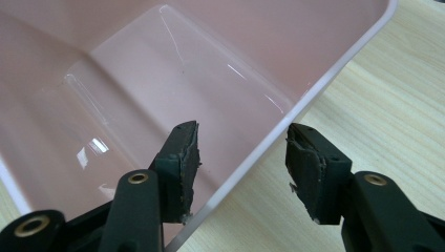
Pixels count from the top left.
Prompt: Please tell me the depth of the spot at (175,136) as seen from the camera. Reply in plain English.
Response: The camera sees the spot at (175,136) at a depth of 3.5 in.

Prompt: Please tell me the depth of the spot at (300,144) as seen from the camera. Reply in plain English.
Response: The camera sees the spot at (300,144) at a depth of 3.4 in.

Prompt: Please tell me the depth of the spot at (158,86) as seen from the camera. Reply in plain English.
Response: The camera sees the spot at (158,86) at a depth of 8.8 in.

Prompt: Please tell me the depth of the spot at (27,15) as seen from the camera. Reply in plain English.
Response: The camera sees the spot at (27,15) at a depth of 7.2 in.

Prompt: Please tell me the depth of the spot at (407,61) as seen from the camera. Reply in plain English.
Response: The camera sees the spot at (407,61) at a depth of 8.8 in.

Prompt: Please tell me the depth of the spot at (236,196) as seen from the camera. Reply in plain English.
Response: The camera sees the spot at (236,196) at a depth of 7.3 in.

